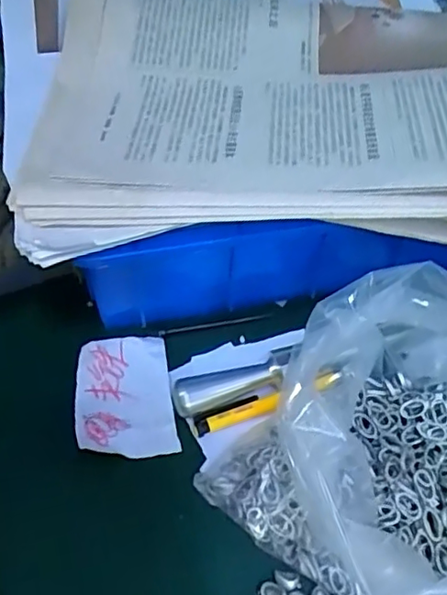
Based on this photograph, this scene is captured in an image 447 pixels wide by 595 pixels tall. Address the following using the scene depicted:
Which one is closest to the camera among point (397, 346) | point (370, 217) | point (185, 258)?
point (370, 217)

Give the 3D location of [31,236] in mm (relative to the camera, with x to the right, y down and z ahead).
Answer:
(-94, -30, 301)

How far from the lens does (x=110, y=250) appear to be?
0.299m

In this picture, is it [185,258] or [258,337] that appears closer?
[185,258]

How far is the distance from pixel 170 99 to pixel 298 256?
117mm

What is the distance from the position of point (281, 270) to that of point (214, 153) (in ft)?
0.279

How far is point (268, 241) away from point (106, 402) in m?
0.131

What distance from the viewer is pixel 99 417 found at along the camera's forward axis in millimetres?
338

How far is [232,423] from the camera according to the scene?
339 mm

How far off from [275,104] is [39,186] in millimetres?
139

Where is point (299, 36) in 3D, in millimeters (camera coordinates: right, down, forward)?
(48, -165, 373)

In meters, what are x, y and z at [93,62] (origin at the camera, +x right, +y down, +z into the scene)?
(-0.079, -0.143, 0.368)

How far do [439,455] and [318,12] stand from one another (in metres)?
0.286

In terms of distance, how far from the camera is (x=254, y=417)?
34.0 centimetres

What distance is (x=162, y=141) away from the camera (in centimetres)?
32.2

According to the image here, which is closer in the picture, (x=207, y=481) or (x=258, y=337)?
(x=207, y=481)

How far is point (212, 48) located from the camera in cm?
37.7

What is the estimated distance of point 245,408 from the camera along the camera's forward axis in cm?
34.1

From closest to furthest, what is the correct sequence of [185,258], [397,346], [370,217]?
[370,217] → [185,258] → [397,346]

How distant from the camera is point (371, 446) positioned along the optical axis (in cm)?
30.6

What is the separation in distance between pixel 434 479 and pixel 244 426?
0.106 m

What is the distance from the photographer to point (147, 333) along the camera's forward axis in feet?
1.222

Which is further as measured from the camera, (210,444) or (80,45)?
(80,45)
